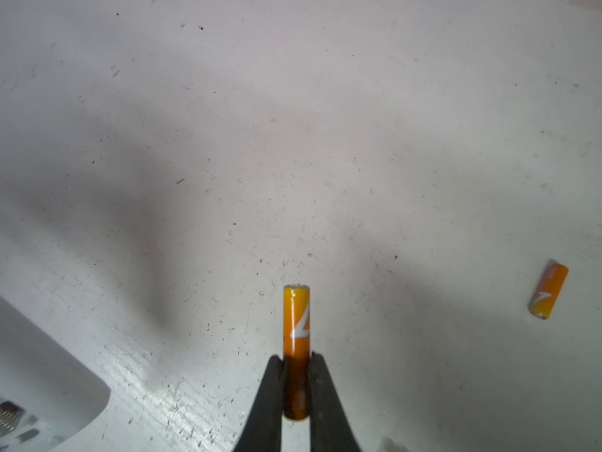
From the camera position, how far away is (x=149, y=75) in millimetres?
276

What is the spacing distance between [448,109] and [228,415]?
0.318 m

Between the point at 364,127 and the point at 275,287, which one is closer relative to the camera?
the point at 275,287

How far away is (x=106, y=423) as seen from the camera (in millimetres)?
178

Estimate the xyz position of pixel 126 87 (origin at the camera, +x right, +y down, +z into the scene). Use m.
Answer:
(-0.191, -0.142, 0.271)

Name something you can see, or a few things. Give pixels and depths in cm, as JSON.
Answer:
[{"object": "battery", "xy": [297, 316], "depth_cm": 9.4}]

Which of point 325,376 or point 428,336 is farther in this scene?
point 428,336

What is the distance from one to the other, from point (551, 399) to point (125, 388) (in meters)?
0.302

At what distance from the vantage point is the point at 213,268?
0.210 metres

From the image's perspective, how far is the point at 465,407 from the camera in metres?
0.180

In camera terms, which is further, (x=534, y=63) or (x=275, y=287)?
(x=534, y=63)

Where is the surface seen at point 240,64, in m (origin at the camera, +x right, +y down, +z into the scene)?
(-0.068, -0.169, 0.280)

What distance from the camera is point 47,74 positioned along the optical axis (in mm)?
279

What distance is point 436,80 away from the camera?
0.270 meters

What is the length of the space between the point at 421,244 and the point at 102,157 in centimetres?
30.8

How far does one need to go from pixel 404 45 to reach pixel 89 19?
38.3 centimetres

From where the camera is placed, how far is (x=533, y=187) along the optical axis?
231 mm

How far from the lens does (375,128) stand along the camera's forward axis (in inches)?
9.90
